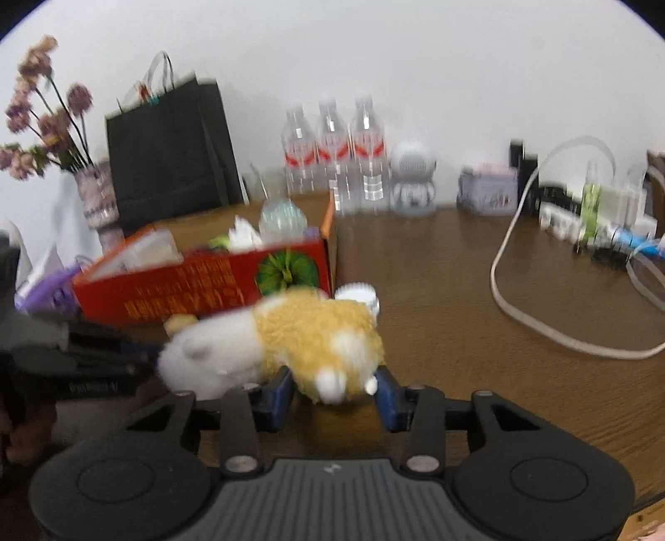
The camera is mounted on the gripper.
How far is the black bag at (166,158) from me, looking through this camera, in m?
Its depth is about 0.471 m.
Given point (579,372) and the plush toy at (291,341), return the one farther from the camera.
That's point (579,372).
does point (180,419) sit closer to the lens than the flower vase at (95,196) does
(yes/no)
yes
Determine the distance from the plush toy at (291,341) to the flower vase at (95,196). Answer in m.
Around 0.668 m, point to point.
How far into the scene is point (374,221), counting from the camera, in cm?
Depth: 52.6 cm.
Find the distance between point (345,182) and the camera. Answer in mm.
543 mm, roughly.
